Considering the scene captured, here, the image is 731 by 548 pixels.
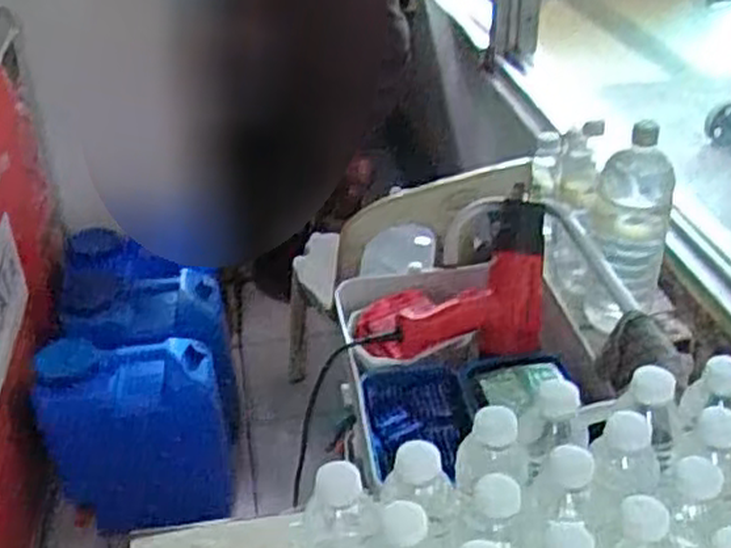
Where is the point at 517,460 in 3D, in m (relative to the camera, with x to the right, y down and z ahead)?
(0.116, 0.143, 0.667)

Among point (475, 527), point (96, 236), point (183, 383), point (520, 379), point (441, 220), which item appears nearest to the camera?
point (475, 527)

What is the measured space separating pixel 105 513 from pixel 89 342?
351 millimetres

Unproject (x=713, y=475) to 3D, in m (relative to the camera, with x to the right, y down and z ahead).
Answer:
(0.244, 0.142, 0.619)

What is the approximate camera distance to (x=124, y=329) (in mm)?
1703

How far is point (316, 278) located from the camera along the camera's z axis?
6.032 feet

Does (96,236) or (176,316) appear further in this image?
(96,236)

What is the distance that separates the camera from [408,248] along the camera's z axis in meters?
1.683

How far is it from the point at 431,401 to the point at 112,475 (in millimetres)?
907

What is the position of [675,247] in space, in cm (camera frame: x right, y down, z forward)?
(41.6, -3.6, 118.2)

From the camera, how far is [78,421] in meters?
1.645

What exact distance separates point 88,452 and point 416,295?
85.3 cm

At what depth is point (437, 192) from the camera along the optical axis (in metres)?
1.390

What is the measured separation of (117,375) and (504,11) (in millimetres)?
1131

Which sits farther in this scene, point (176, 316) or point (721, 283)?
point (176, 316)

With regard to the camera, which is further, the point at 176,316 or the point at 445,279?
the point at 176,316

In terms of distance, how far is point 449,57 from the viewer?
2273 mm

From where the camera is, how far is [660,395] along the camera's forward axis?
69.4cm

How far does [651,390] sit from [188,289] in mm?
1261

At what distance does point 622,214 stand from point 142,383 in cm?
95.8

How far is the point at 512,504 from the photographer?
59.9cm

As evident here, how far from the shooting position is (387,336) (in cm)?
110.1

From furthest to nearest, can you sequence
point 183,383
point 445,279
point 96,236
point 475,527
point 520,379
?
point 96,236, point 183,383, point 445,279, point 520,379, point 475,527
